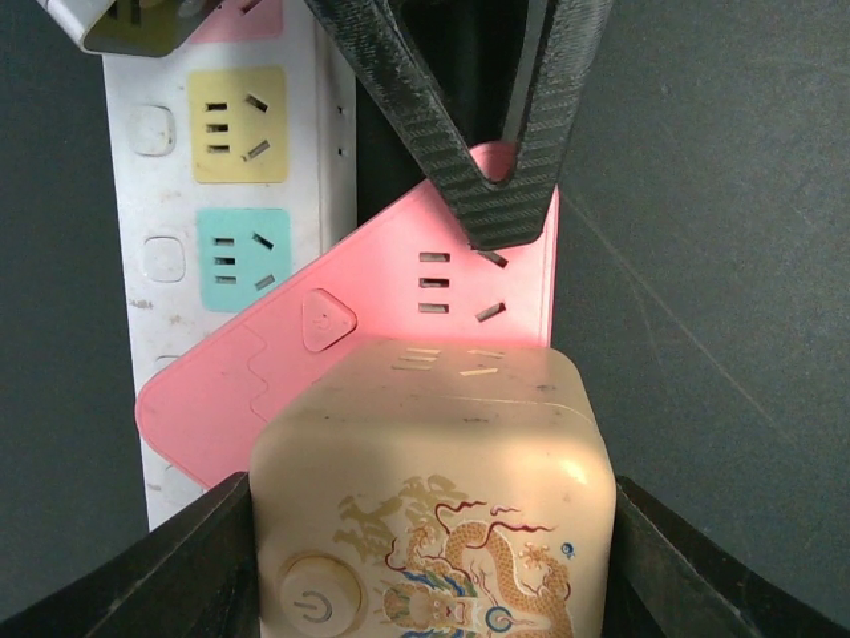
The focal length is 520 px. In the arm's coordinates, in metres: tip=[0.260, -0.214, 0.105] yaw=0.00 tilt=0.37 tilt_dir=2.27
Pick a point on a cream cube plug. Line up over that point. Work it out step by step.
Cream cube plug: at (433, 452)
Where the gripper would land: (429, 503)
Offset right in the image ≈ 0.005 m
Offset up in the image ≈ 0.017 m
Image right, in the arm's axes = (cos(yaw), sin(yaw)) = (cos(0.00), sin(0.00)) = (1.000, 0.000)
Image up, in the arm's axes = (-sin(yaw), cos(yaw)) = (0.000, 1.000)
Move = offset right · image right + offset up · image up = 0.005 · (1.000, 0.000) + 0.017 · (0.000, 1.000) = (0.005, 0.017) m
Target = tip + move = (0.260, -0.214) + (0.005, 0.017) = (0.265, -0.197) m
Length of the move = √(0.005² + 0.017²) = 0.018 m
Lined up before the move (within 0.02 m)? 0.018 < 0.02, so yes
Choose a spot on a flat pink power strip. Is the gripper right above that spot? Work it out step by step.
Flat pink power strip: at (399, 293)
Where the gripper would land: (429, 503)
Offset right in the image ≈ -0.017 m
Offset up in the image ≈ 0.034 m
Image right, in the arm's axes = (cos(yaw), sin(yaw)) = (cos(0.00), sin(0.00)) = (1.000, 0.000)
Image up, in the arm's axes = (-sin(yaw), cos(yaw)) = (0.000, 1.000)
Move = offset right · image right + offset up · image up = -0.017 · (1.000, 0.000) + 0.034 · (0.000, 1.000) = (-0.017, 0.034) m
Target = tip + move = (0.260, -0.214) + (-0.017, 0.034) = (0.243, -0.180) m
Length of the move = √((-0.017)² + 0.034²) = 0.038 m
Lined up (within 0.02 m)? 0.038 ≥ 0.02, so no
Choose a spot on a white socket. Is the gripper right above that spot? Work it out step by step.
White socket: at (146, 186)
Where the gripper would land: (429, 503)
Offset right in the image ≈ -0.111 m
Offset up in the image ≈ 0.064 m
Image right, in the arm's axes = (cos(yaw), sin(yaw)) = (cos(0.00), sin(0.00)) = (1.000, 0.000)
Image up, in the arm's axes = (-sin(yaw), cos(yaw)) = (0.000, 1.000)
Move = offset right · image right + offset up · image up = -0.111 · (1.000, 0.000) + 0.064 · (0.000, 1.000) = (-0.111, 0.064) m
Target = tip + move = (0.260, -0.214) + (-0.111, 0.064) = (0.149, -0.150) m
Length of the move = √((-0.111)² + 0.064²) = 0.128 m
Lined up (within 0.02 m)? 0.128 ≥ 0.02, so no
